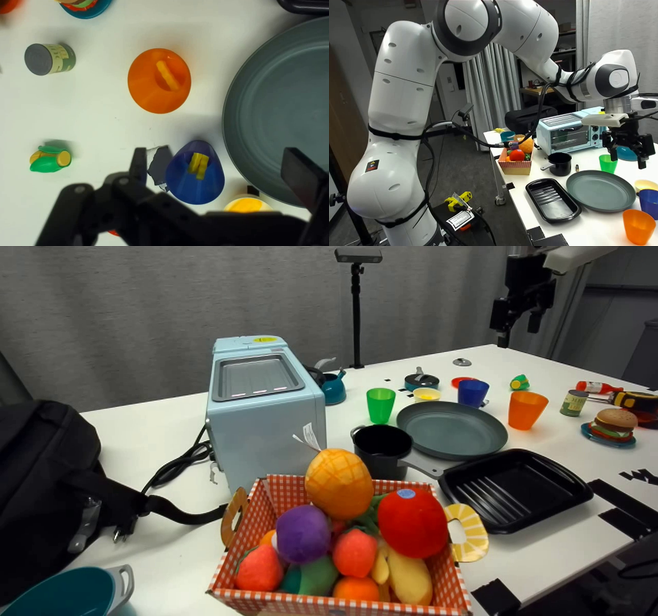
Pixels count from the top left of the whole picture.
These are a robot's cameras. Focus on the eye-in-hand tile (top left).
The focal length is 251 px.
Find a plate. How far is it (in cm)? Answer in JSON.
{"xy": [314, 109], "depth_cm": 34.5}
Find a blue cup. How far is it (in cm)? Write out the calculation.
Position in the image: (196, 189)
Edge pixels: (177, 151), (215, 198)
Span in the image = sqrt((215 - 177)^2 + (198 - 151)^2) = 60 px
Physical span ≈ 8.2 cm
Distance = focal length * physical span / span in the image = 251 * 8.2 / 60 = 34.3 cm
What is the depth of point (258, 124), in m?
0.36
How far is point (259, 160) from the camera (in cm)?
37.5
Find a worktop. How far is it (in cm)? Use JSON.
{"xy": [98, 113], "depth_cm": 42.1}
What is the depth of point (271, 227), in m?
0.09
